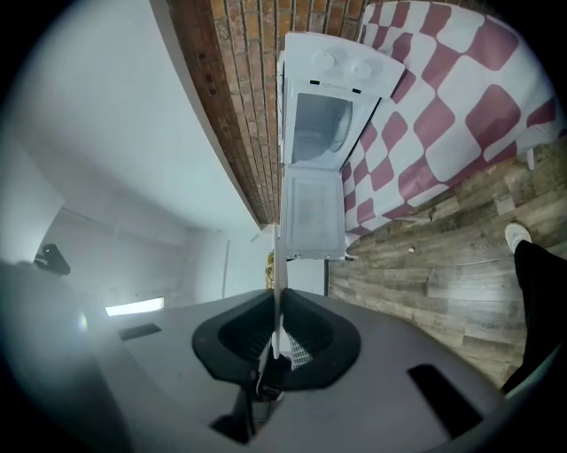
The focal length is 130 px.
foreground pick, the spot at pixel column 253, row 249 vs the spot at pixel column 181, row 194:
The spot at pixel column 181, row 194
the spot at pixel column 392, row 279 to the spot at pixel column 252, row 118 depth separation:
0.33 m
farther of the spot at pixel column 169, row 267 and the spot at pixel column 362, row 264:
The spot at pixel column 169, row 267
